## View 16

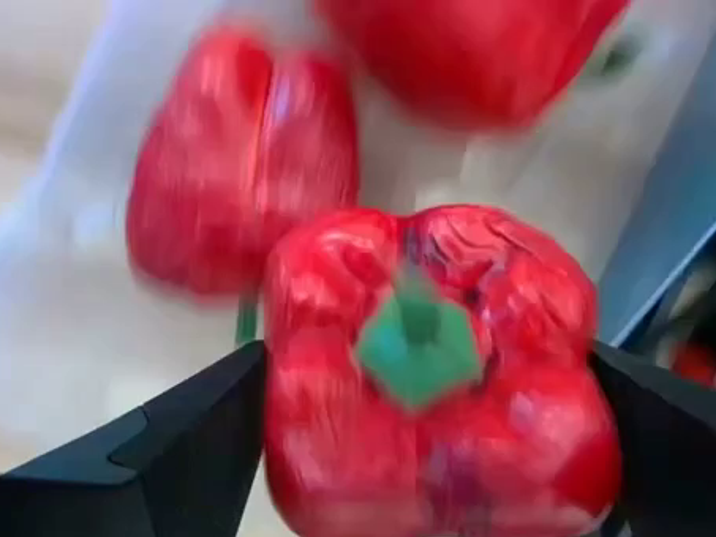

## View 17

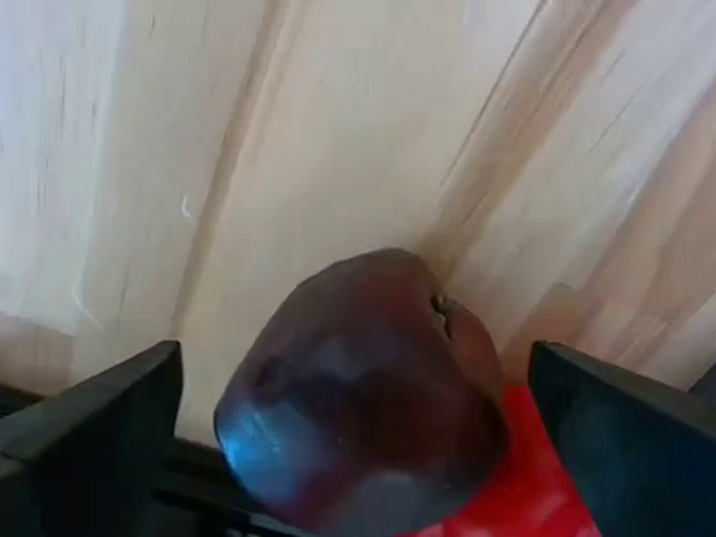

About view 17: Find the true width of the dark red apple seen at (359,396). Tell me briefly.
7.1 cm or so.
